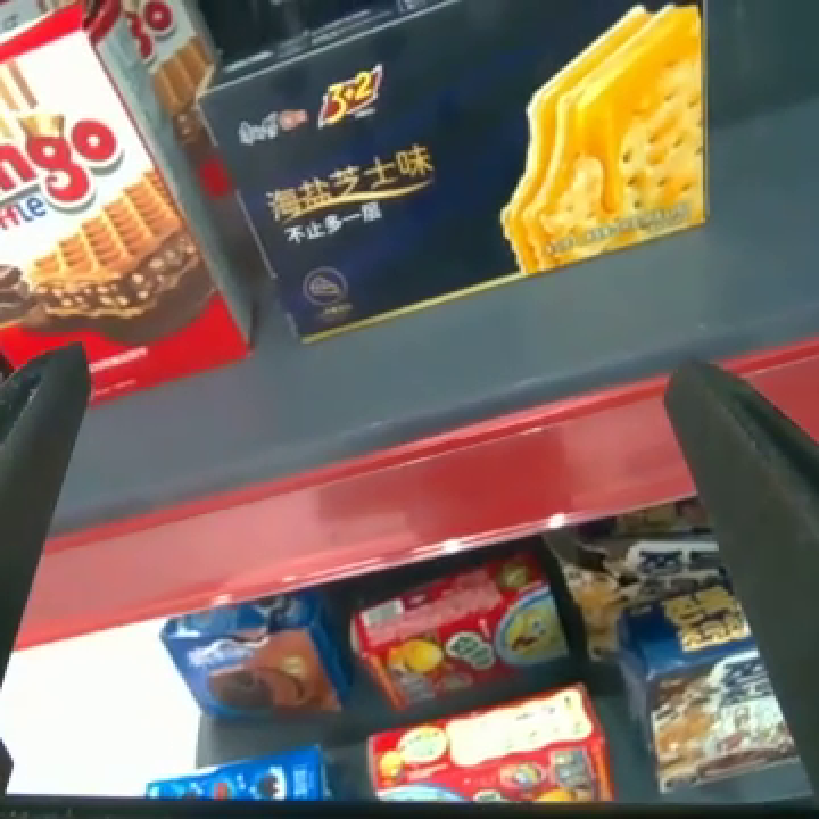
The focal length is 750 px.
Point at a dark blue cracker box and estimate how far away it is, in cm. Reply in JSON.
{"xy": [462, 137], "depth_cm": 25.0}
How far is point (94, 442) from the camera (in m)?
0.307
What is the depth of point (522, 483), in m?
0.243
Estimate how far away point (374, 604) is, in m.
0.594
